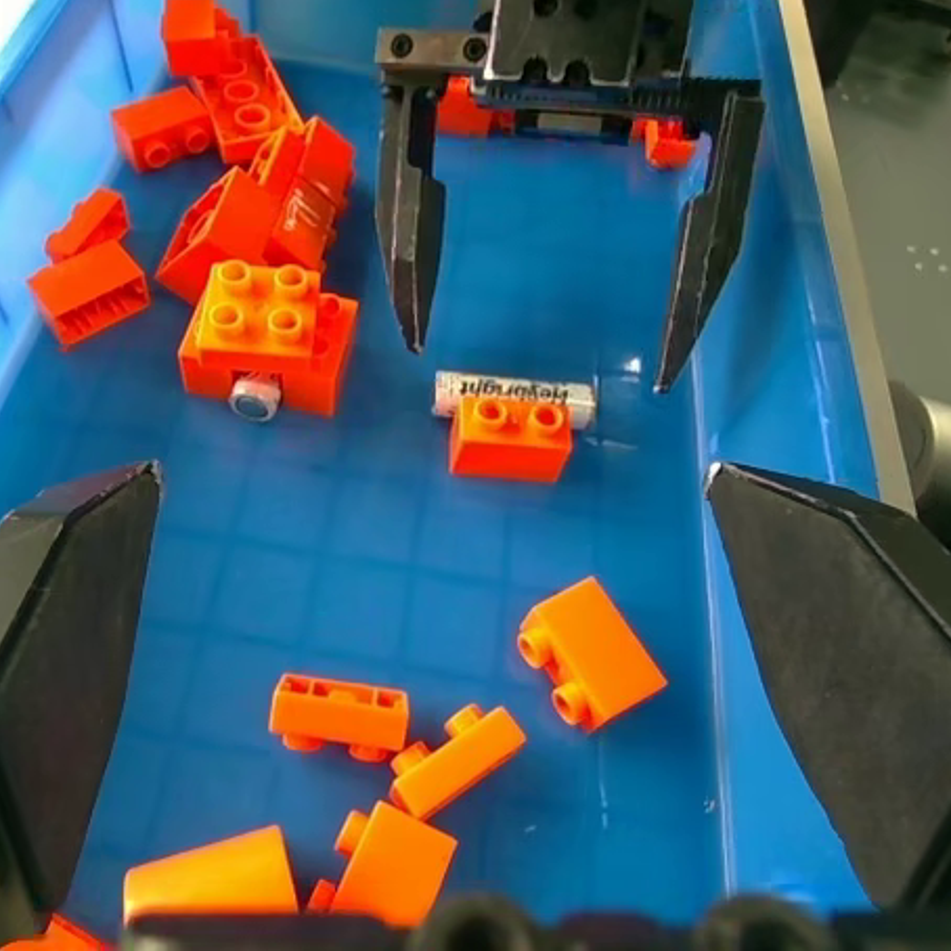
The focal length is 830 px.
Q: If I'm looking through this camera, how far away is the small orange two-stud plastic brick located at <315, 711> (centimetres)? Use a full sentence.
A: The z-distance from the camera to the small orange two-stud plastic brick located at <315, 711> is 18.0 centimetres.
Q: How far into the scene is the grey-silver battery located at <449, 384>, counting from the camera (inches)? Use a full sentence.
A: The grey-silver battery located at <449, 384> sits 9.1 inches from the camera.
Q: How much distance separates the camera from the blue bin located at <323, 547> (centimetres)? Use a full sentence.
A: The blue bin located at <323, 547> lies at roughly 21.6 centimetres from the camera.
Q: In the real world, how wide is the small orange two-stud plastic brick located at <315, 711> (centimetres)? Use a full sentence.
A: The physical width of the small orange two-stud plastic brick located at <315, 711> comes out to 1.3 centimetres.
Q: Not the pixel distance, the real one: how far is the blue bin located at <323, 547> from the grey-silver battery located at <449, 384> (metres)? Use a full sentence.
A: A string stretched from the blue bin located at <323, 547> to the grey-silver battery located at <449, 384> would measure 0.057 metres.
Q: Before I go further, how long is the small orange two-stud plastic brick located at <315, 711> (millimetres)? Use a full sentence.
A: The estimate for the length of the small orange two-stud plastic brick located at <315, 711> is 30 millimetres.
